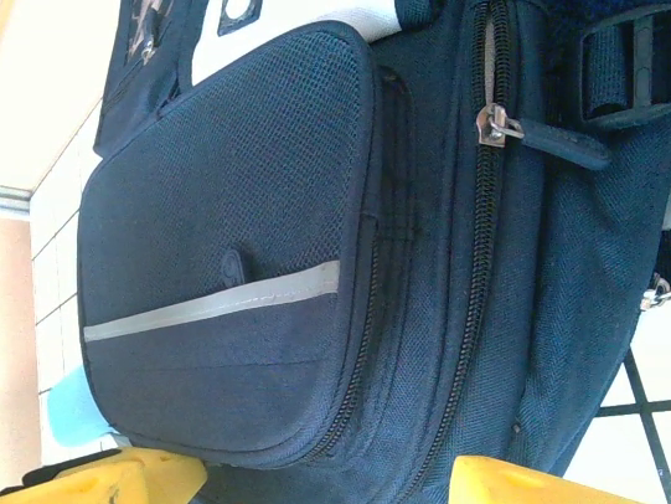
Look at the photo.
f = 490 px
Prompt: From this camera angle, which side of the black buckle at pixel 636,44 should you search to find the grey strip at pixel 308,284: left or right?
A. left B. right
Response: A

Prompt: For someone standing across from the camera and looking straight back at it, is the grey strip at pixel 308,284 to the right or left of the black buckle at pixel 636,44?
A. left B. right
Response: B

